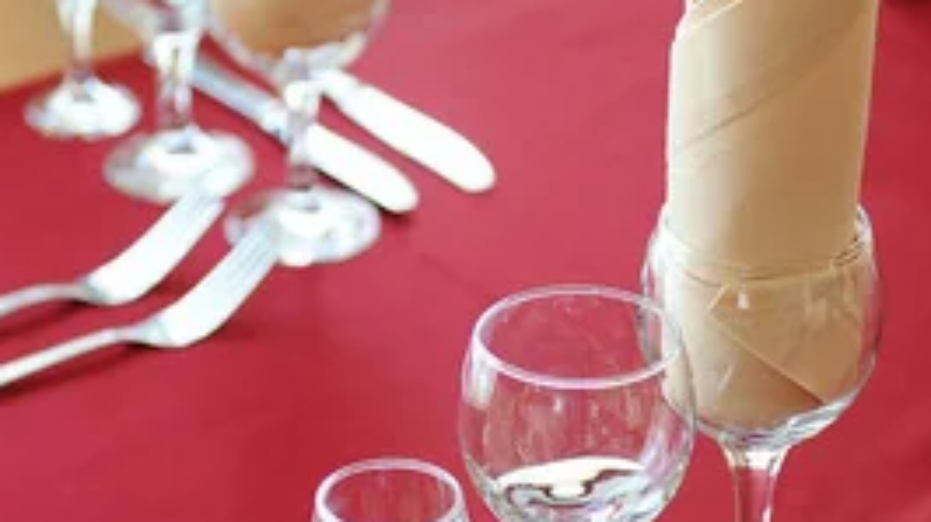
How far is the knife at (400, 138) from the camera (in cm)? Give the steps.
Edges: (323, 82), (496, 183)
Actual span across the line of sight ~ 10.7 cm
Span in the image = sqrt((496 - 323)**2 + (183 - 82)**2) = 200 px
Focal length ~ 2440 px
Distance = focal length * actual span / span in the image = 2440 * 10.7 / 200 = 130.5 cm
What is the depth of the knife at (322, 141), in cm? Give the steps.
Edges: (194, 69), (418, 205)
Actual span across the line of sight ~ 13.8 cm
Span in the image = sqrt((418 - 194)**2 + (205 - 69)**2) = 262 px
Distance = focal length * actual span / span in the image = 2440 * 13.8 / 262 = 128.5 cm
